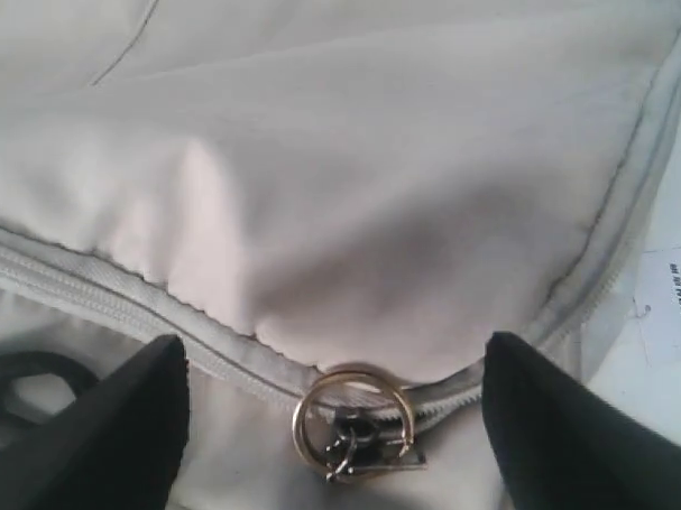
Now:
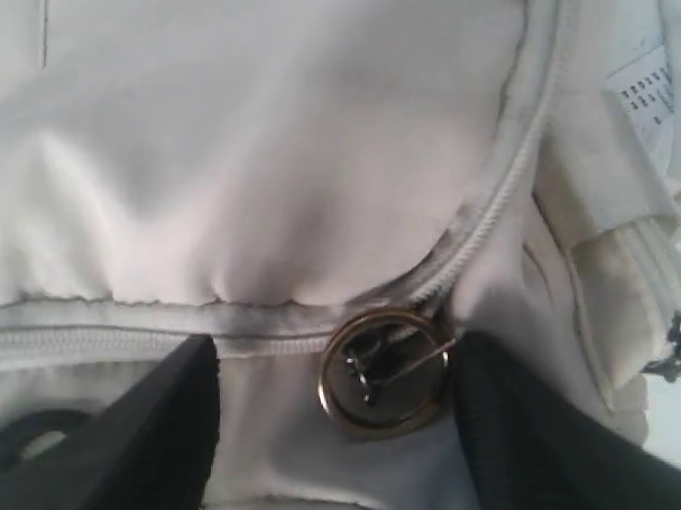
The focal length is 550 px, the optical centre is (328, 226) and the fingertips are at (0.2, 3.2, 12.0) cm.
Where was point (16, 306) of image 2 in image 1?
[83, 256]
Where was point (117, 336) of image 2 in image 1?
[154, 323]
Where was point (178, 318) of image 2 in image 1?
[214, 335]
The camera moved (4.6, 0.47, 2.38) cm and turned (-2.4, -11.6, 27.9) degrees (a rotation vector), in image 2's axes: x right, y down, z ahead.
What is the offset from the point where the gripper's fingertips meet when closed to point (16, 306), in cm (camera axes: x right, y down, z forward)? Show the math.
Match in image 1: (83, 256)
Lens distortion: small
Corrected for the turn = (83, 256) rotated by (2.4, 11.6, -27.9) degrees = (237, 311)
Parallax in x = 237 - 16 = 221 px
Pixels from centre = 237 - 328 = -91 px
Depth = (focal length × move right - pixels from centre × move ahead) / parallax = (550 × 4.6 - (-91) × 2.38) / 221 = (2530 - (-216.58)) / 221 = 2746.58 / 221 = 12.4 cm
Right of the camera = (x - centre x) × depth / focal length = (16 - 328) × 12.4 / 550 = -7.0 cm
Down from the camera = (y - centre y) × depth / focal length = (306 - 226) × 12.4 / 550 = 1.8 cm
From the fingertips = (right, down, depth) - fingertips = (-7.0, 1.8, 12.4) - (0.2, 3.2, 12.0) = (-7.2, -1.4, 0.4) cm
Is that point where the fingertips would close? no
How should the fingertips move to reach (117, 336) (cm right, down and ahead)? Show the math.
Match in image 1: (154, 323)
Lens distortion: small
Corrected for the turn = (154, 323) rotated by (2.4, 11.6, -27.9) degrees = (324, 339)
Parallax in x = 324 - 117 = 207 px
Pixels from centre = 324 - 328 = -4 px
Depth = (focal length × move right - pixels from centre × move ahead) / parallax = (550 × 4.6 - (-4) × 2.38) / 207 = (2530 - (-9.52)) / 207 = 2539.52 / 207 = 12.3 cm
Right of the camera = (x - centre x) × depth / focal length = (117 - 328) × 12.3 / 550 = -4.7 cm
Down from the camera = (y - centre y) × depth / focal length = (336 - 226) × 12.3 / 550 = 2.5 cm
From the fingertips = (right, down, depth) - fingertips = (-4.7, 2.5, 12.3) - (0.2, 3.2, 12.0) = (-4.9, -0.7, 0.3) cm
Is that point where the fingertips would close? maybe
